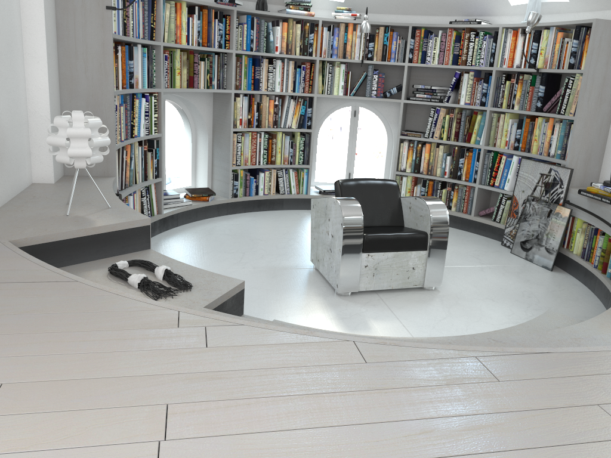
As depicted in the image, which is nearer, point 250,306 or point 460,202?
point 250,306

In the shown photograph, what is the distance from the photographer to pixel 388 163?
248 inches

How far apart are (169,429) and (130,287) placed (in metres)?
1.25

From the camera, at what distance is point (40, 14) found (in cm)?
315

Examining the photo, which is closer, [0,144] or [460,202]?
[0,144]

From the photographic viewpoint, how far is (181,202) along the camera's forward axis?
5.08m

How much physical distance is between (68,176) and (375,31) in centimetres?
367

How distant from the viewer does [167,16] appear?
4.48 metres

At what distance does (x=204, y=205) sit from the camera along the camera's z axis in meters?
5.29

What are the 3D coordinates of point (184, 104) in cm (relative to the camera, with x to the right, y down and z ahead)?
(-124, -112, 543)

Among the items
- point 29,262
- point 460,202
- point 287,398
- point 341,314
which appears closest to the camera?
point 287,398

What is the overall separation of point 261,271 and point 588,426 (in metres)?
2.95

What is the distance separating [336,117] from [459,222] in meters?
26.0

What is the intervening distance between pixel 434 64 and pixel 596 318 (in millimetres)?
3414

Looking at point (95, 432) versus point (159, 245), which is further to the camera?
point (159, 245)

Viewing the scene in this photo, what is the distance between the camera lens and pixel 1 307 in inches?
66.9

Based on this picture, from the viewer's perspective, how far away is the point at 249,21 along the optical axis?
520cm

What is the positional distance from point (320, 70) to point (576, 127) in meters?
2.57

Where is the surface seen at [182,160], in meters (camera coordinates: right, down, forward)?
(-6.15, -2.65, 26.38)

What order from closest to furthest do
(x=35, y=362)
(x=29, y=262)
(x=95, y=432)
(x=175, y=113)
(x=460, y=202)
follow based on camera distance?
(x=95, y=432) → (x=35, y=362) → (x=29, y=262) → (x=460, y=202) → (x=175, y=113)

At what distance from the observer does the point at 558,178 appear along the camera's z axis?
179 inches

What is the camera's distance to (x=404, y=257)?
374 centimetres

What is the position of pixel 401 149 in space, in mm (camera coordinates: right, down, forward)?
(1051, -696, 5770)
